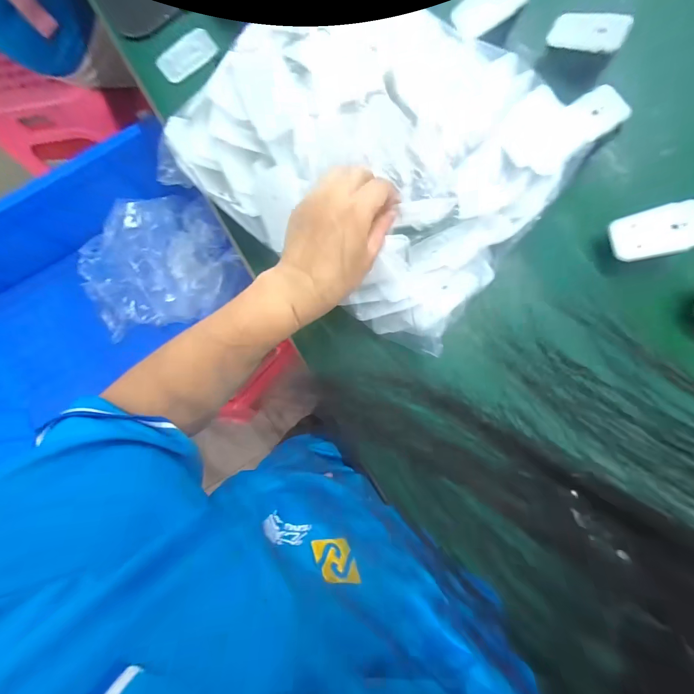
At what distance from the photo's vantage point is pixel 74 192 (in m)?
0.574

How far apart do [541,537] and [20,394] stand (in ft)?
2.741

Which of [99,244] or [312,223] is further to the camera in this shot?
[99,244]

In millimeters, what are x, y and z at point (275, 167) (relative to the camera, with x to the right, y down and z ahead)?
(-64, -163, 298)

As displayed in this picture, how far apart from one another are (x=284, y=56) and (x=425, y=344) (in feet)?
0.917

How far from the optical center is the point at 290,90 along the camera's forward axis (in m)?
0.284

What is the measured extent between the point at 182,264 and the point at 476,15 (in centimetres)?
49.3

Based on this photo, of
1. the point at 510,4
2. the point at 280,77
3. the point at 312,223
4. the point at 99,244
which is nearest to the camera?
the point at 312,223

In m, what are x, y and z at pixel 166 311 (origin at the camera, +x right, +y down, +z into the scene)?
(-0.313, -0.061, 0.571)

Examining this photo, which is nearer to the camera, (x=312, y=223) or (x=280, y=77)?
(x=312, y=223)

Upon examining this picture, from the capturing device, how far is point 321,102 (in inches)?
11.12

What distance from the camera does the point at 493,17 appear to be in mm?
344

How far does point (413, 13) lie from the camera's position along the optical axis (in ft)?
0.961

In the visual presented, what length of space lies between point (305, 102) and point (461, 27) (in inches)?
8.70

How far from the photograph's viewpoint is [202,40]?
393mm

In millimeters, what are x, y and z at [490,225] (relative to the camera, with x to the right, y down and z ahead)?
(131, -111, 301)

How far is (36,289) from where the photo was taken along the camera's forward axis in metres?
0.617

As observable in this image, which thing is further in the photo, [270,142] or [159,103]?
[159,103]

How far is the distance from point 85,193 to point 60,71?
0.249 meters

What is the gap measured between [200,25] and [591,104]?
0.444m

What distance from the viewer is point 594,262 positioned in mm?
342

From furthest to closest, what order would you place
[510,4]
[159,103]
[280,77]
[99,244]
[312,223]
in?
[99,244] → [159,103] → [510,4] → [280,77] → [312,223]

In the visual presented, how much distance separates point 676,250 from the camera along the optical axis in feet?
0.987
